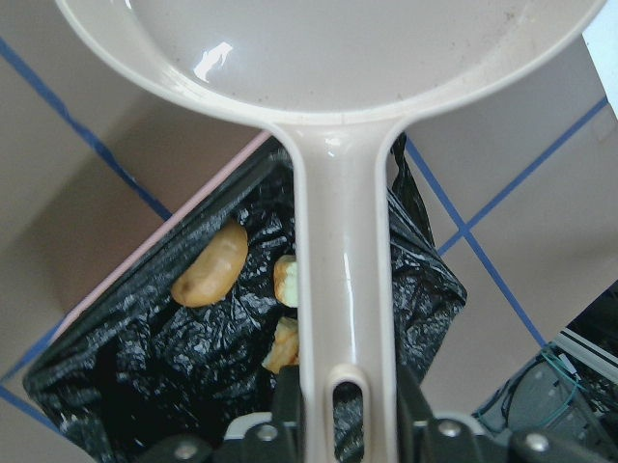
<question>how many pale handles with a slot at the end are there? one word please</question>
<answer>one</answer>
<question>how far apart the surface at (366,334) and the cream dustpan at (338,58)
Tell me briefly.</question>
<answer>Looks like 0.123 m.</answer>
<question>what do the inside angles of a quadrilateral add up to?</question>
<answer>they add up to 360 degrees.</answer>
<question>is the cream dustpan at (338,58) closer than 0.1 m to the camera</question>
<answer>No.</answer>
<question>Can you see whether the surface at (357,265) or the surface at (514,115) is farther from the camera? Tell me briefly.</question>
<answer>That would be the surface at (514,115).</answer>
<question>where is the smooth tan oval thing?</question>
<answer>it's lying on the crinkled black plastic, to the left of the pale handle.</answer>
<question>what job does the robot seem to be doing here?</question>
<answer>tipping scraps into a bin</answer>
